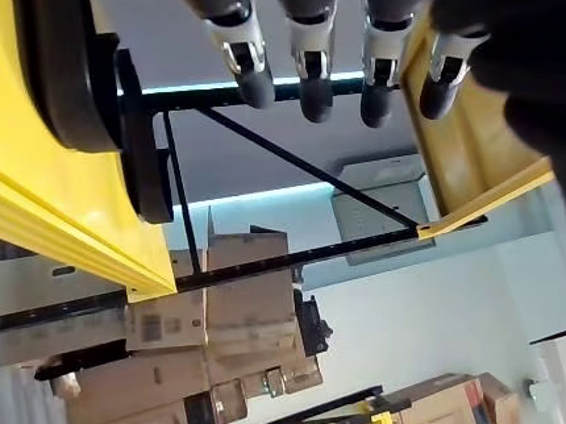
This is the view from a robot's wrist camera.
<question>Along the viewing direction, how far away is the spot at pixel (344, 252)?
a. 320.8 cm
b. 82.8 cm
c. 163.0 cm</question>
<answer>b.</answer>
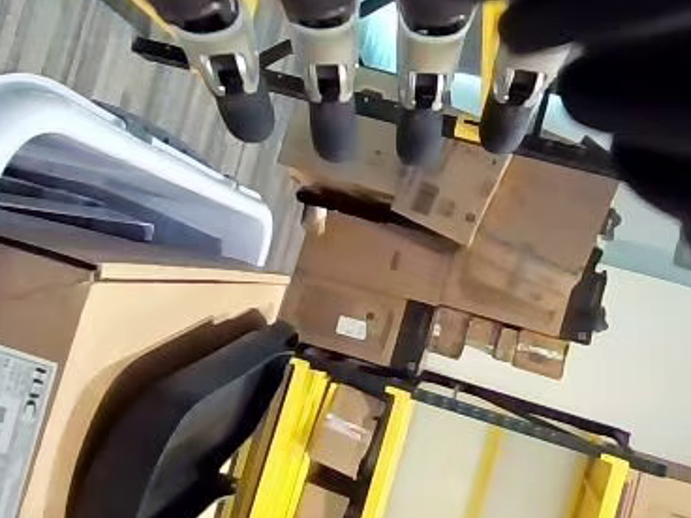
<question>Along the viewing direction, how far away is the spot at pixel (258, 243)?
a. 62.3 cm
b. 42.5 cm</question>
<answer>a.</answer>
